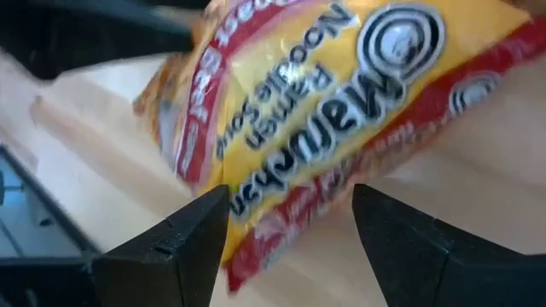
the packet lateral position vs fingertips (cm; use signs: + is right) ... 0.6
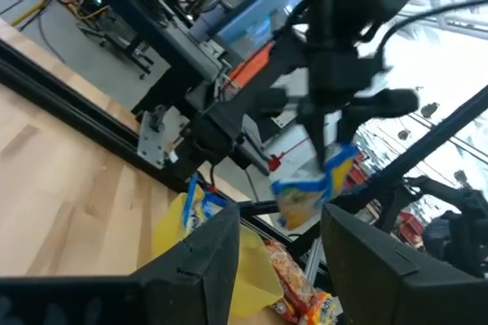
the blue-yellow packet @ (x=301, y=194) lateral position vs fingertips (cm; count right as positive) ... 4.4
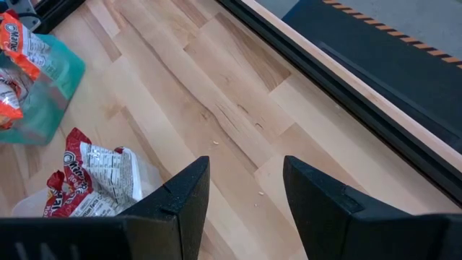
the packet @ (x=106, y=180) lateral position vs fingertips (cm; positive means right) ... -14.0
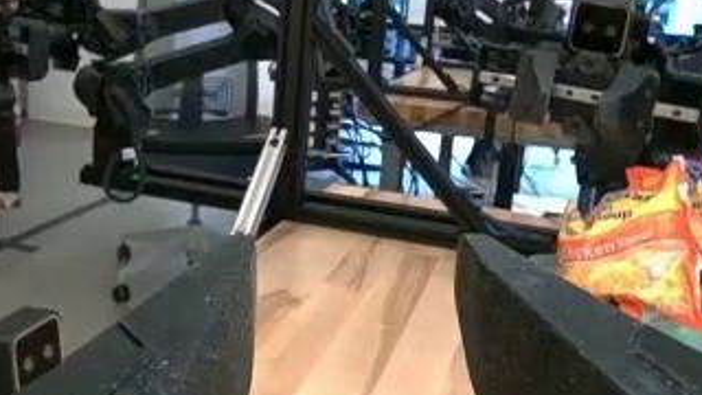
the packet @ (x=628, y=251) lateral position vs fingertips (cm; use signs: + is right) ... 20.7
